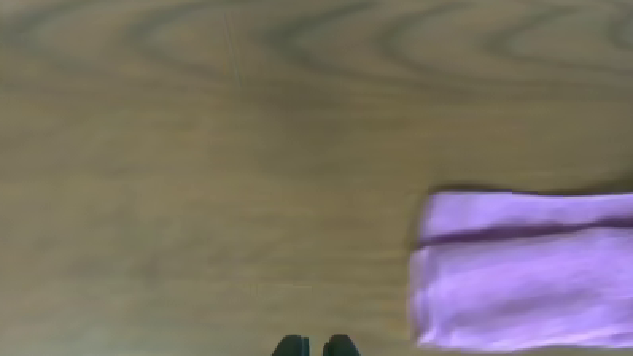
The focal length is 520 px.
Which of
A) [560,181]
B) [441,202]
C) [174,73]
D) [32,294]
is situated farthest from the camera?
[560,181]

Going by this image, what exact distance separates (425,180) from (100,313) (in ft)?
0.872

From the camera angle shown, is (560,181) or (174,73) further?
(560,181)

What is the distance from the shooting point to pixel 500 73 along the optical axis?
466 millimetres

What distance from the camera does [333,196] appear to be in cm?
40.7

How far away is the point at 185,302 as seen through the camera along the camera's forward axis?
366 mm

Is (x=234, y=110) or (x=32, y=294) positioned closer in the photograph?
(x=32, y=294)

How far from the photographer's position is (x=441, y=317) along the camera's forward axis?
0.404m

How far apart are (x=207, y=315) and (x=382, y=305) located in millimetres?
132

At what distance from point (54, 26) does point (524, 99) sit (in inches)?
15.55

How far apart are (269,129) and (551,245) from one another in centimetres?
25.3

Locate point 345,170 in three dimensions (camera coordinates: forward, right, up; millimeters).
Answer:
(414, 23, 6)

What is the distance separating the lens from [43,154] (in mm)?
364

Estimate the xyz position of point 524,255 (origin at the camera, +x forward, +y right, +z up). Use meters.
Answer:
(0.425, 0.170, -0.063)

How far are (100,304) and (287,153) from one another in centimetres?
17.2

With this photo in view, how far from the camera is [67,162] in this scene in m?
0.367

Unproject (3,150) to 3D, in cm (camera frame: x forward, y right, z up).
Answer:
(35.9, -22.0, 1.9)

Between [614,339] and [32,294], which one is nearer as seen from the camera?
[32,294]

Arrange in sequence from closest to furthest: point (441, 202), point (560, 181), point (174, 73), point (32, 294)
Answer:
point (32, 294), point (174, 73), point (441, 202), point (560, 181)

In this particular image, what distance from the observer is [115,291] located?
35.7 cm

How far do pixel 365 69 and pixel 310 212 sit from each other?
5.17 inches

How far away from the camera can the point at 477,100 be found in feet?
1.493

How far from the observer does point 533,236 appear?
43.8 centimetres
